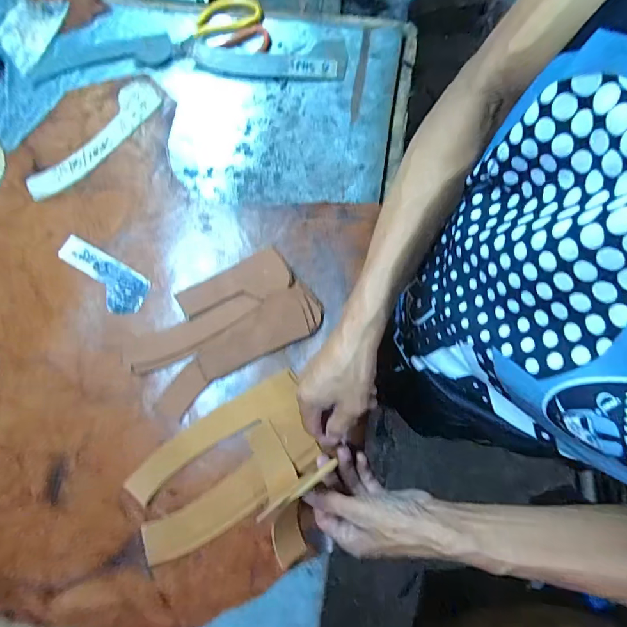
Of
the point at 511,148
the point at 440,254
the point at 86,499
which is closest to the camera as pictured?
the point at 511,148

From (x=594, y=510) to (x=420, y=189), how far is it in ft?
1.024

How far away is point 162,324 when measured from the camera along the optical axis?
1.532 feet

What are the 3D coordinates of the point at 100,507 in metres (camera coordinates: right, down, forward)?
(-0.235, 0.214, 0.433)

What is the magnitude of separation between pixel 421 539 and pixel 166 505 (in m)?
0.271

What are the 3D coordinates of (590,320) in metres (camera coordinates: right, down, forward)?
(0.158, 0.004, 0.225)

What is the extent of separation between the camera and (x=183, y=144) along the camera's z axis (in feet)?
1.699

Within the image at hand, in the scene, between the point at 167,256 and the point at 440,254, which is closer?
the point at 440,254

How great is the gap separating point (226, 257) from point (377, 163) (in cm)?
22.5

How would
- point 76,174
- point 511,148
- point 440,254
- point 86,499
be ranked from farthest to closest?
point 76,174
point 86,499
point 440,254
point 511,148

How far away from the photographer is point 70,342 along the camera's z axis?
46.2 cm

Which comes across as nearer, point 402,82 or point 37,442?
point 37,442

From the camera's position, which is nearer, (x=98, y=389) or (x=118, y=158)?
(x=98, y=389)

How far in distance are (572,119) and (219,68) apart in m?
0.468

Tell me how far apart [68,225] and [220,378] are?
0.897ft

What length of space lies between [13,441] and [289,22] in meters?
0.627

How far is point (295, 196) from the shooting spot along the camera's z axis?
501mm

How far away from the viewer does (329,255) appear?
48.4cm

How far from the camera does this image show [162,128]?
1.704 ft

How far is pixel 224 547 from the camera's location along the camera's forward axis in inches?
16.49

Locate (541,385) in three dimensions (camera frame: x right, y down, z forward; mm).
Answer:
(145, 46, 250)

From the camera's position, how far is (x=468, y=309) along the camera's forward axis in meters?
0.314

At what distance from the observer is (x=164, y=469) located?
0.434 meters
